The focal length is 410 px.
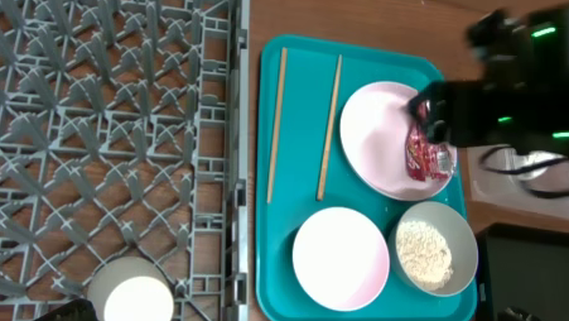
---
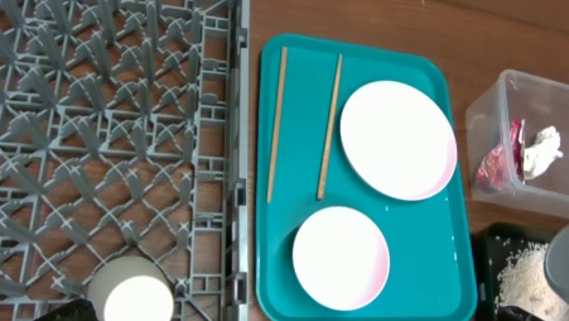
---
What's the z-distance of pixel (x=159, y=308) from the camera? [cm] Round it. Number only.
35

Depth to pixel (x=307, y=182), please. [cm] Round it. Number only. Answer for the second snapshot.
55

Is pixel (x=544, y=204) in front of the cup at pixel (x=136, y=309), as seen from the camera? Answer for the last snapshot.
No

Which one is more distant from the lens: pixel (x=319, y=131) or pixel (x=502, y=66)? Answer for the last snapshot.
pixel (x=502, y=66)

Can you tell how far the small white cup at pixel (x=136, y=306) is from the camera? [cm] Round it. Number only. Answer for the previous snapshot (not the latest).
34

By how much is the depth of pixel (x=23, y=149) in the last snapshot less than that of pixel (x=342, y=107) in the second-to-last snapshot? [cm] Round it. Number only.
15

